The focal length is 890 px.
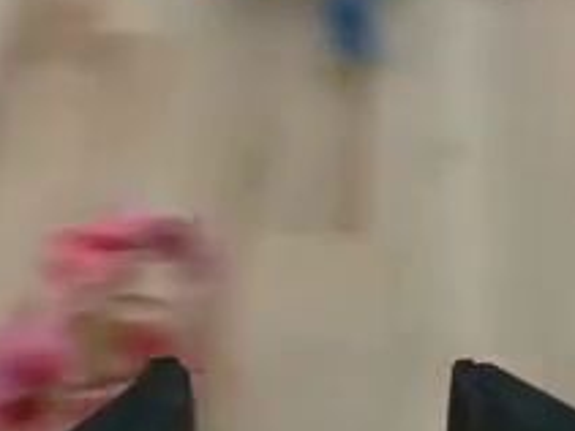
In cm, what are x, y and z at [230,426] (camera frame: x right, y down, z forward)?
(-2.0, 7.4, 30.6)

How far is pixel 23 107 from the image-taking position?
1.307 ft

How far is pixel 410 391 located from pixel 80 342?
12.2 cm

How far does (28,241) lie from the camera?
0.36m

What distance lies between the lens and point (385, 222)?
13.88 inches

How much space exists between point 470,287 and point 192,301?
0.10 m

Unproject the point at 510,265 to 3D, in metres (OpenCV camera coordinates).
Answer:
(0.084, 0.019, 0.338)

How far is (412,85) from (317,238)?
0.296ft

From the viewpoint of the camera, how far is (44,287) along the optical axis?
34.2 centimetres

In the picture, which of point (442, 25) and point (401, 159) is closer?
point (401, 159)

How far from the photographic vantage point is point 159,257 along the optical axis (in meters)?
0.28

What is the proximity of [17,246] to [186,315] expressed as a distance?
0.08 m

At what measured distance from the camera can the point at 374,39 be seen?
408mm

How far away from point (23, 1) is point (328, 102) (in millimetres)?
169

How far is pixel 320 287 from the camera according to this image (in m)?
0.34

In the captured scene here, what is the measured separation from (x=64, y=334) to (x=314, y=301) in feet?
0.38

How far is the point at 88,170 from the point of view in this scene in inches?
14.77

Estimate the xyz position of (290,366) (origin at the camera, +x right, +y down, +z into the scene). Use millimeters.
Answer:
(0, 55, 318)

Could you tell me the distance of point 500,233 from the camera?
347 mm
